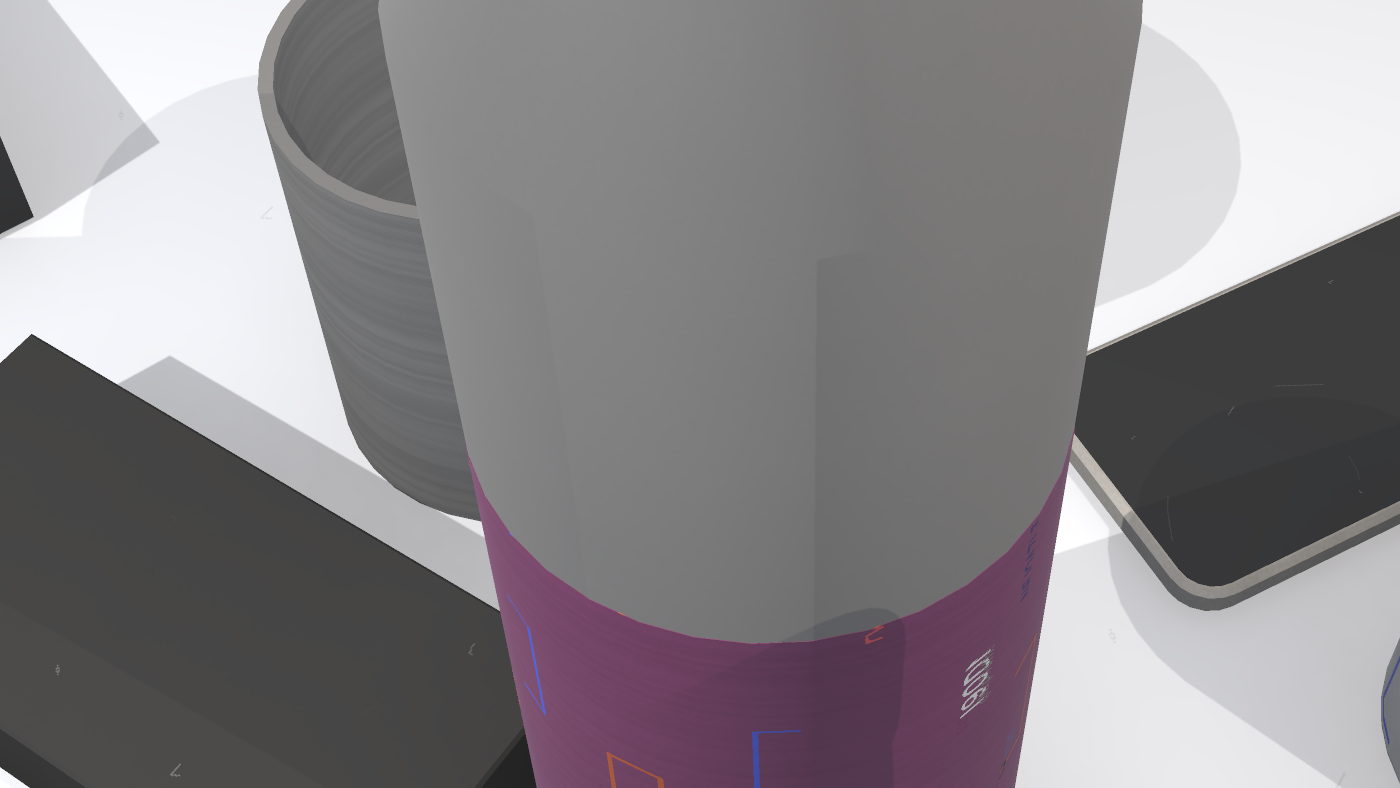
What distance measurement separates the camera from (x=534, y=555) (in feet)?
0.99

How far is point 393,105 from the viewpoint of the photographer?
0.49m

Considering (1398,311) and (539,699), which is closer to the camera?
(539,699)

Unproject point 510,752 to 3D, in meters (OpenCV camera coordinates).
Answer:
(-0.036, 0.069, 0.426)

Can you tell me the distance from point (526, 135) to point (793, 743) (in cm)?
11.6

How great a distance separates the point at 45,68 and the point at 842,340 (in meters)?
0.40

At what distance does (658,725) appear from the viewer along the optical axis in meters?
0.32

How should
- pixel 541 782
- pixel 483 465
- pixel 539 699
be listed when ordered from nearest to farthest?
1. pixel 483 465
2. pixel 539 699
3. pixel 541 782

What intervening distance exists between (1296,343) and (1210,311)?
0.02m

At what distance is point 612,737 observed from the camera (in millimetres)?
328

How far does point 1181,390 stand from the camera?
49.7 centimetres

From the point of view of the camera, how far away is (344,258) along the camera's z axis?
433 mm

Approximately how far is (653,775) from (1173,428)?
201mm

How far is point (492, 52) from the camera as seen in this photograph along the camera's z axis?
233 mm

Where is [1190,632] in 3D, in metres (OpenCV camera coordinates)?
(0.103, 0.050, 0.469)

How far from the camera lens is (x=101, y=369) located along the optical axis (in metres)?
0.52

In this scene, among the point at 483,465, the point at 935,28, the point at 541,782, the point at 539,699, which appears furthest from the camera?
the point at 541,782

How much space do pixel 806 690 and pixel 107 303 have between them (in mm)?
286

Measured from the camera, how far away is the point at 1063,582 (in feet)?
1.57

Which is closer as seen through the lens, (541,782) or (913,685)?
(913,685)

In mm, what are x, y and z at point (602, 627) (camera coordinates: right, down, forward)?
(-13, 32, 302)

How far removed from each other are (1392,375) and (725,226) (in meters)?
0.31
